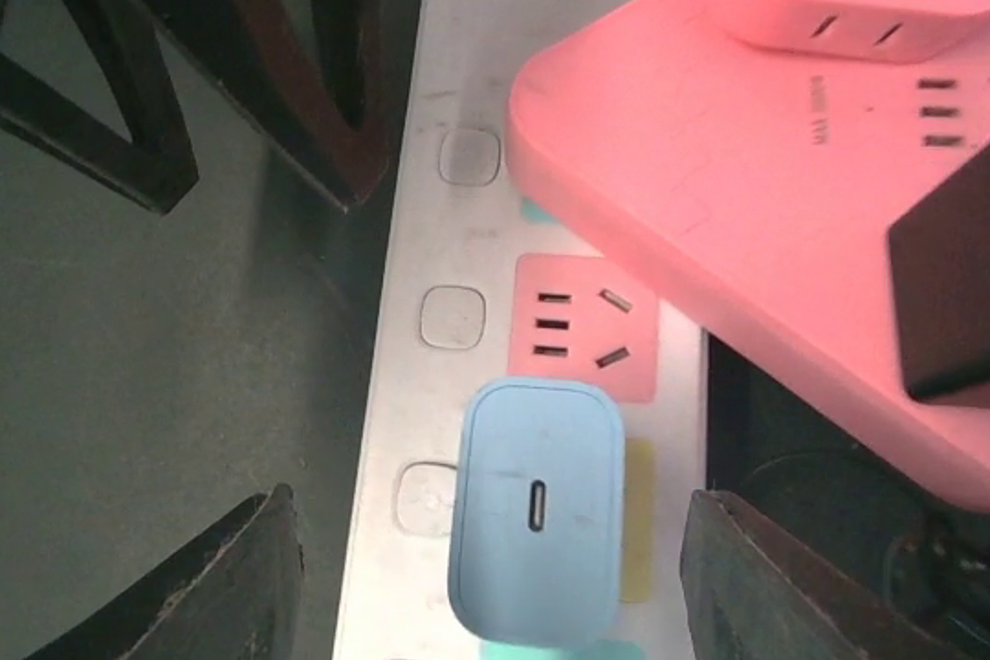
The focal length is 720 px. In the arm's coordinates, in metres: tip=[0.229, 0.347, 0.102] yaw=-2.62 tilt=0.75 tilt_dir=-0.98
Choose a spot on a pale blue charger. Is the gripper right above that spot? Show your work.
Pale blue charger: at (541, 462)
Going straight down, the gripper lands at: (500, 526)
Error right in the picture ≈ 0.007 m
Error up in the picture ≈ 0.010 m
Picture right, in the arm's axes = (cos(yaw), sin(yaw)) = (cos(-2.62), sin(-2.62)) = (-0.867, -0.498)
Picture up, in the arm's axes = (-sin(yaw), cos(yaw)) = (0.498, -0.867)
Move = error right * picture right + error up * picture up = 0.007 * (-0.867, -0.498) + 0.010 * (0.498, -0.867) = (-0.001, -0.012) m
Target = tip + move = (0.229, 0.347) + (-0.001, -0.012) = (0.228, 0.335) m
Length of the move = sqrt((-0.001)^2 + (-0.012)^2) = 0.012 m
Lined up (within 0.02 m)? 0.012 < 0.02, so yes
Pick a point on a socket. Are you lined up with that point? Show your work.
Socket: at (582, 316)
Going straight down, the gripper lands at: (500, 526)
Error right in the picture ≈ 0.017 m
Error up in the picture ≈ 0.046 m
Picture right, in the arm's axes = (cos(yaw), sin(yaw)) = (cos(-2.62), sin(-2.62)) = (-0.867, -0.498)
Picture up, in the arm's axes = (-sin(yaw), cos(yaw)) = (0.498, -0.867)
Move = error right * picture right + error up * picture up = 0.017 * (-0.867, -0.498) + 0.046 * (0.498, -0.867) = (0.008, -0.048) m
Target = tip + move = (0.229, 0.347) + (0.008, -0.048) = (0.237, 0.299) m
Length of the move = sqrt(0.008^2 + (-0.048)^2) = 0.049 m
Lined up (within 0.02 m)? 0.049 >= 0.02, so no
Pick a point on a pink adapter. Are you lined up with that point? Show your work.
Pink adapter: at (737, 132)
Going straight down, the gripper lands at: (500, 526)
Error right in the picture ≈ 0.048 m
Error up in the picture ≈ 0.075 m
Picture right, in the arm's axes = (cos(yaw), sin(yaw)) = (cos(-2.62), sin(-2.62)) = (-0.867, -0.498)
Picture up, in the arm's axes = (-sin(yaw), cos(yaw)) = (0.498, -0.867)
Move = error right * picture right + error up * picture up = 0.048 * (-0.867, -0.498) + 0.075 * (0.498, -0.867) = (-0.004, -0.089) m
Target = tip + move = (0.229, 0.347) + (-0.004, -0.089) = (0.225, 0.258) m
Length of the move = sqrt((-0.004)^2 + (-0.089)^2) = 0.089 m
Lined up (within 0.02 m)? 0.089 >= 0.02, so no
